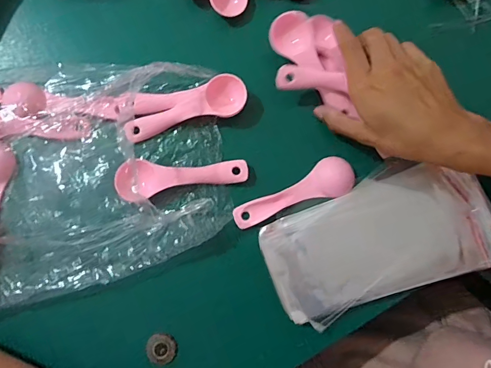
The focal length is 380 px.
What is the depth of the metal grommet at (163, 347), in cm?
31.3
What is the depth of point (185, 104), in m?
0.327
